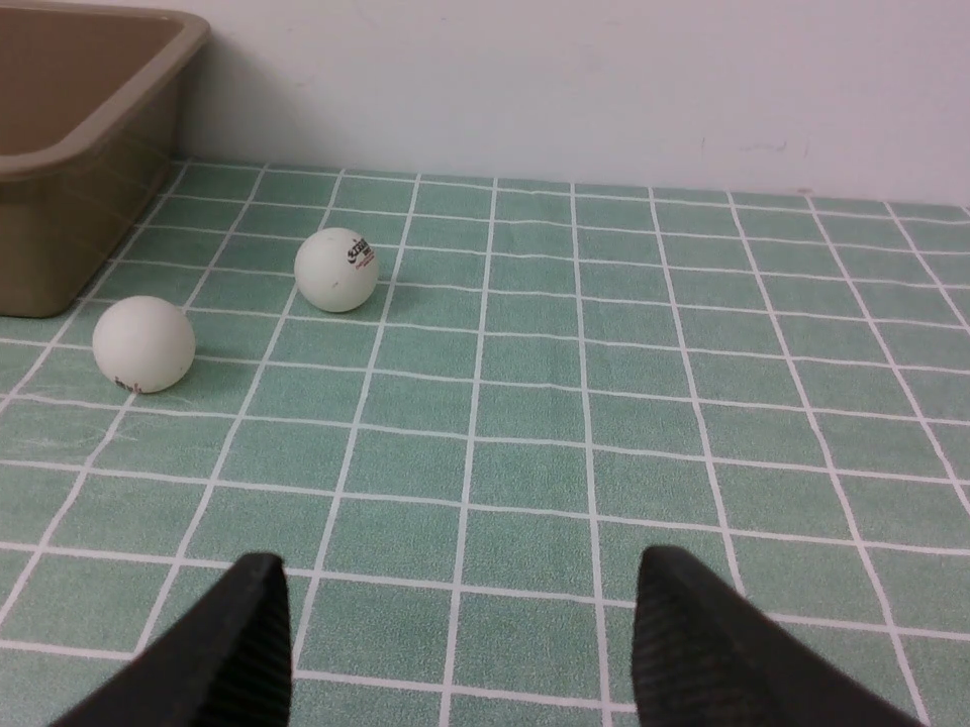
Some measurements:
the round white table tennis ball at pixel (143, 336) est. width: 1.6 in.
distance from camera to the round white table tennis ball at pixel (143, 336): 14.3 in.
